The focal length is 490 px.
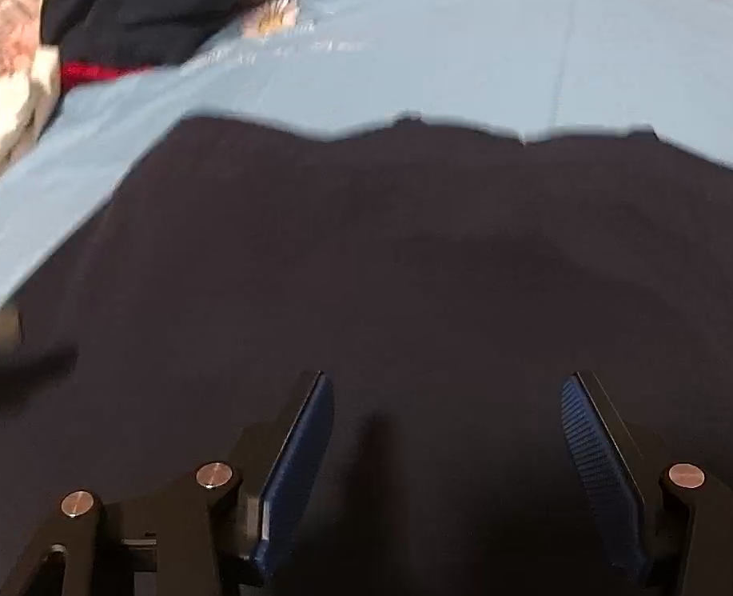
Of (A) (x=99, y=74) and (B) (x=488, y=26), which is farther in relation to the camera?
(A) (x=99, y=74)

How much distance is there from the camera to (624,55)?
0.289 m

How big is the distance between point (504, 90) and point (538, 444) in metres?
0.249

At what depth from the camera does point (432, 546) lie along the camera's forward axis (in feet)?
0.378

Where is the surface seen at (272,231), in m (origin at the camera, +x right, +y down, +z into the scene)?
(-0.038, -0.026, 0.194)

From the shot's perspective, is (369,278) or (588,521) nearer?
(588,521)

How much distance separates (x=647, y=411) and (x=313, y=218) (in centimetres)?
14.0

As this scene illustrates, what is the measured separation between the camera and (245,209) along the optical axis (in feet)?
0.666

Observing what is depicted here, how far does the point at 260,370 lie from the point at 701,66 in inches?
13.42

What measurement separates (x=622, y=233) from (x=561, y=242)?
0.077 feet

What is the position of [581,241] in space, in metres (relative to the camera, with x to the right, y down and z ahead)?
(0.075, -0.019, 0.161)

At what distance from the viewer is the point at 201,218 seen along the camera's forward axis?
20.5 centimetres

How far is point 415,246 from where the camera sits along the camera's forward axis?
175 millimetres

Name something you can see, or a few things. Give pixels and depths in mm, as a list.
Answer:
- garment [529, 266]: 159 mm
- sheet [607, 49]: 299 mm

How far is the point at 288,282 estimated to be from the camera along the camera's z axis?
0.179 metres

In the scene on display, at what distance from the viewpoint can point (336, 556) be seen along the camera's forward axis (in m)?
0.119

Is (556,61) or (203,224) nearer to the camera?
(203,224)

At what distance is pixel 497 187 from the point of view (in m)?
0.187
